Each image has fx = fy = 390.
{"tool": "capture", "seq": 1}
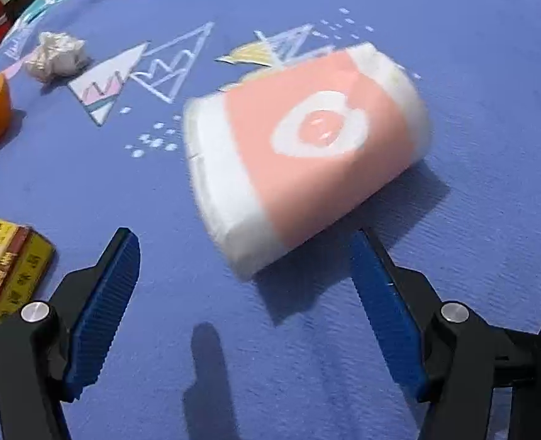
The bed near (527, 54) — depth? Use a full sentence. Measured from the camera, the bed near (527, 54) is 6.5 inches away.
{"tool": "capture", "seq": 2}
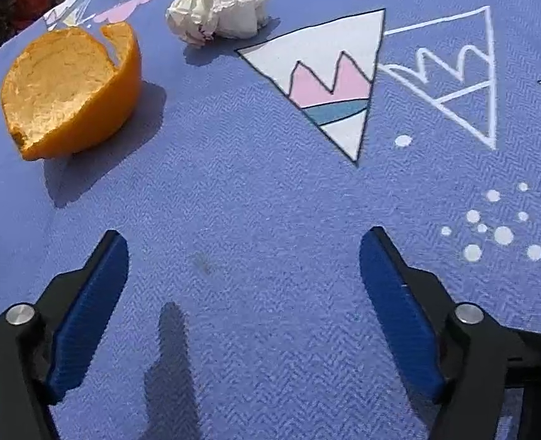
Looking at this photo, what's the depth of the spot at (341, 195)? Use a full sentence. The z-distance from the camera to the spot at (341, 195) is 5.7 inches.
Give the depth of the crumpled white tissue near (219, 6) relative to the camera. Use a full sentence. Judging by eye, the crumpled white tissue near (219, 6) is 7.6 inches from the camera.
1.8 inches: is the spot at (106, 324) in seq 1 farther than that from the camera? yes
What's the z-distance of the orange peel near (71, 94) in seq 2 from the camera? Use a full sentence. Along the camera's viewing axis, the orange peel near (71, 94) in seq 2 is 6.8 inches out.
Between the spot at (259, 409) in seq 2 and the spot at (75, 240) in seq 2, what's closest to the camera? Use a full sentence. Out of the spot at (259, 409) in seq 2 and the spot at (75, 240) in seq 2, closest to the camera is the spot at (259, 409) in seq 2.
